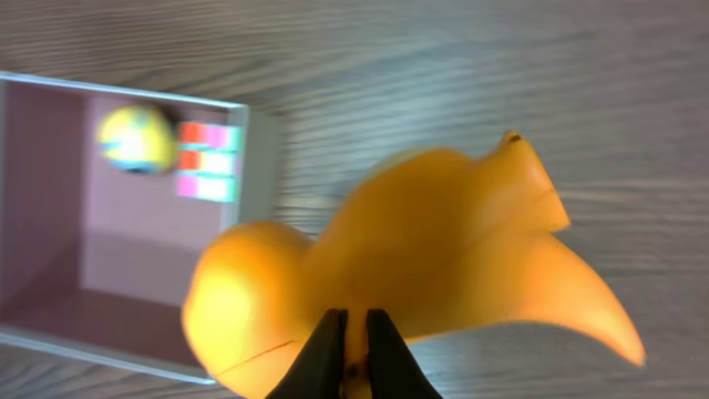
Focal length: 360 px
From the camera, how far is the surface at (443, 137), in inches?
The distance between the lens and the surface at (443, 137) is 11.7 in.
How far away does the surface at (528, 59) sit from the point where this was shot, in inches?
In camera coordinates, the surface at (528, 59) has a depth of 11.1 in.
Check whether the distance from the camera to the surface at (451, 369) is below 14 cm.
No
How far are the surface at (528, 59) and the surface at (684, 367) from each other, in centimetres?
The Euclidean distance from the surface at (528, 59) to the surface at (684, 367) measures 28.2 cm.
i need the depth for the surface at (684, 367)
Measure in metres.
The camera sees the surface at (684, 367) at a depth of 0.293 m.
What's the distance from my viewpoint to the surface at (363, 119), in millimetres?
The distance between the lens and the surface at (363, 119) is 304 mm.
